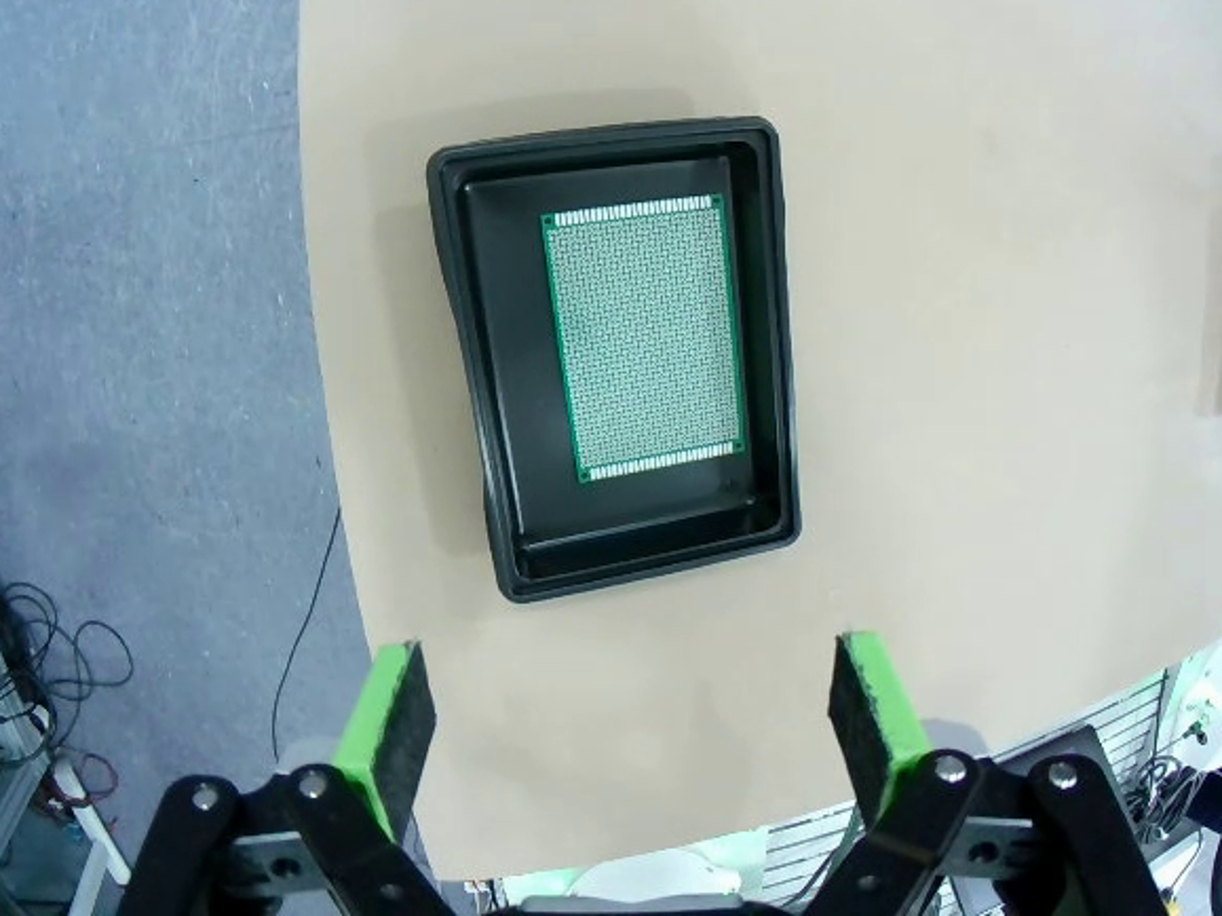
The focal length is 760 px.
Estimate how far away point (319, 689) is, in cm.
128.5
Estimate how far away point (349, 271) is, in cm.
29.4
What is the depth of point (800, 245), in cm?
33.9
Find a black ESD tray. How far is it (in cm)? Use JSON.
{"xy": [568, 535], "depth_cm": 34.5}
